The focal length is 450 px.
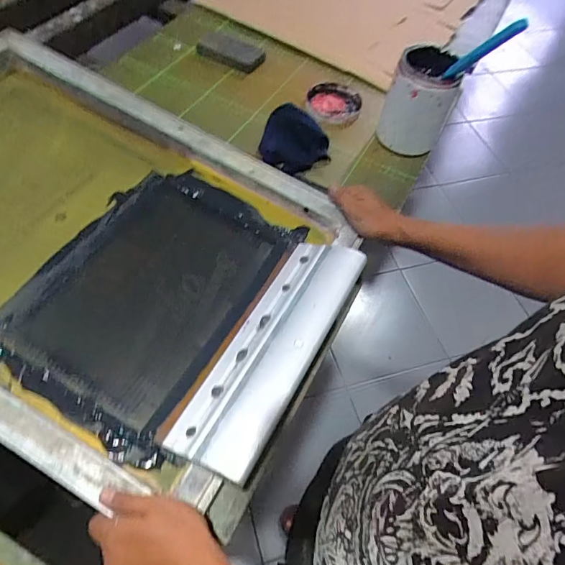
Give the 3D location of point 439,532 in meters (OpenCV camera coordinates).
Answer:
(0.086, 0.137, 0.245)

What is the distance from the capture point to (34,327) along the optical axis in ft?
1.66

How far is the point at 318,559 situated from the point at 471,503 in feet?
0.68

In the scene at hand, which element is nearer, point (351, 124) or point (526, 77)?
point (351, 124)

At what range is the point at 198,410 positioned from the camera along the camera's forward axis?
17.97 inches

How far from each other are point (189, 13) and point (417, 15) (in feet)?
1.52

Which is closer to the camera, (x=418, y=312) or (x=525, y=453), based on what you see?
(x=525, y=453)

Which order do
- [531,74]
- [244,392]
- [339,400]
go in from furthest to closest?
[531,74] > [339,400] > [244,392]

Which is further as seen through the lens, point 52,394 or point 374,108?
point 374,108

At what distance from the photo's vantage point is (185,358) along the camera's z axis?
20.46 inches

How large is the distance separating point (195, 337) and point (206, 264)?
0.10m

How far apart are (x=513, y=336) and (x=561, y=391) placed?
8.0 cm

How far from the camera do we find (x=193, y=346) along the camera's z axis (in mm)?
528

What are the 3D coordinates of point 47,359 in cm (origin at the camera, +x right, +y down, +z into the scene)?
(-25.7, 8.4, 48.7)

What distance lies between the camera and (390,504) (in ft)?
0.94

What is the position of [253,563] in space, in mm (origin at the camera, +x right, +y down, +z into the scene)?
(-77, 742, 1178)

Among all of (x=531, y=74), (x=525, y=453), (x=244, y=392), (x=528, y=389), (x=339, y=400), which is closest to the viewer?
(x=525, y=453)

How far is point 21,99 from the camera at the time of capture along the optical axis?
667mm

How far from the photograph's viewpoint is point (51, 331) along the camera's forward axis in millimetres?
506

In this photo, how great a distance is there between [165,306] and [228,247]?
0.394 ft

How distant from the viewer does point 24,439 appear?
424mm

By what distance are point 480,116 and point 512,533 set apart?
259.0 cm

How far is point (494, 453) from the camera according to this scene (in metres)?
0.25
